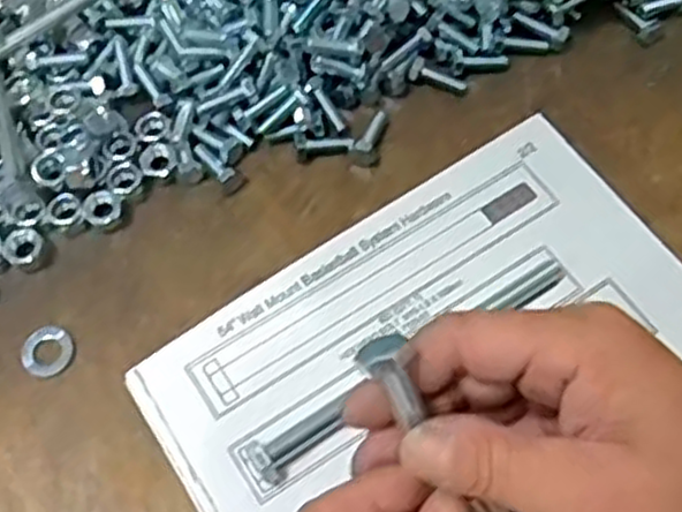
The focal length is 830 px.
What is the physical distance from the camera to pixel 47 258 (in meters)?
0.397

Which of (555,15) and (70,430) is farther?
(555,15)

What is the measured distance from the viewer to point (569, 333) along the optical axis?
0.753 ft

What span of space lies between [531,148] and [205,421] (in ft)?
0.648

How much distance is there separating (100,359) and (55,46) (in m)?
0.175

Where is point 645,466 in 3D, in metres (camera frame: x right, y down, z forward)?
(0.079, 0.055, 0.219)

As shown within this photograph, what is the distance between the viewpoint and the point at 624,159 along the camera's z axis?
416 mm

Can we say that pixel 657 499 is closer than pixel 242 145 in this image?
Yes

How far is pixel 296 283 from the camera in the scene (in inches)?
14.49

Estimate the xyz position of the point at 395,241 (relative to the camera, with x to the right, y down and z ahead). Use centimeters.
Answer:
(2.5, -0.7, 37.7)

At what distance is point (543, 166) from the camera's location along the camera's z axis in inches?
15.49

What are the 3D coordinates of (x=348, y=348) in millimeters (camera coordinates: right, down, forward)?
(3, 40, 355)

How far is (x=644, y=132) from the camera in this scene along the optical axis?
1.387 feet

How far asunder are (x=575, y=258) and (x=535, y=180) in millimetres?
43

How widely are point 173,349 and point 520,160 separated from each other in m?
0.183

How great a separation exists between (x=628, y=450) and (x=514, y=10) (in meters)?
0.285

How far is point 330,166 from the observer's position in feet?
1.367

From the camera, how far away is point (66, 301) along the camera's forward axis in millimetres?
387

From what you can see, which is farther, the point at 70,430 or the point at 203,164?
the point at 203,164

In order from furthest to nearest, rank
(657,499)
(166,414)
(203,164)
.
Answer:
(203,164) → (166,414) → (657,499)

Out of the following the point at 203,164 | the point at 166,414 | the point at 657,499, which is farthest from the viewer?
the point at 203,164

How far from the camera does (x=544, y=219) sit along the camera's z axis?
15.02 inches

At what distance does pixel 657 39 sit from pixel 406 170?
15.7 centimetres
